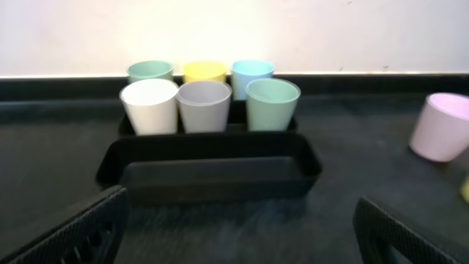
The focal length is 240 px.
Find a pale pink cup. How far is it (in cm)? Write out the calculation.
Position in the image: (440, 138)
Opposite edges: (439, 93), (439, 160)
Size in pixels = 160 - 93 = 67 px
Real size ≈ 10.0 cm
Depth = focal length × real size / size in pixels = 240 × 10.0 / 67 = 35.8 cm
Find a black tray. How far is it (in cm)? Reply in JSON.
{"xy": [189, 168], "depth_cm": 32.8}
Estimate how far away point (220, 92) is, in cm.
35.2
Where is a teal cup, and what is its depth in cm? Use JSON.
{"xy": [272, 94], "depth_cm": 36.5}
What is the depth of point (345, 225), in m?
0.262
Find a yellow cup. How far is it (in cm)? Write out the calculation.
Position in the image: (202, 70)
Opposite edges: (183, 72), (225, 71)
Size in pixels = √((225 - 183)² + (72 - 71)²) = 42 px
Real size ≈ 7.3 cm
Depth = focal length × real size / size in pixels = 240 × 7.3 / 42 = 41.7 cm
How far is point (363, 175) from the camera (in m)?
0.324
